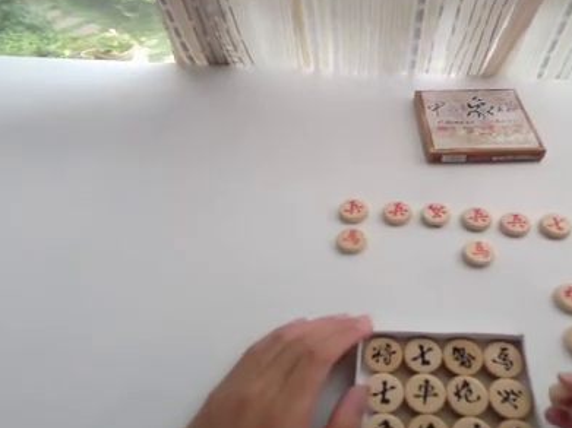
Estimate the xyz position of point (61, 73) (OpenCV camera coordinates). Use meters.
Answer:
(-0.275, -0.230, 0.558)

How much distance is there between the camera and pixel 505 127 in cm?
43.3

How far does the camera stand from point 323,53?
510mm

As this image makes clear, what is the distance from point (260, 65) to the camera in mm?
558

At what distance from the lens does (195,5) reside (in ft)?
1.48

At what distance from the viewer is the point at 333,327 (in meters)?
0.34

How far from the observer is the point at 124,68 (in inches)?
22.15

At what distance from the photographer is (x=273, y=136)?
597 mm

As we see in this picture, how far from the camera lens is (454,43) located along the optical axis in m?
0.46

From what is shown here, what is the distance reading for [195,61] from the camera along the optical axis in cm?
56.4

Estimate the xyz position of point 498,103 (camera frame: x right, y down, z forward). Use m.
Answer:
(0.230, -0.155, 0.450)
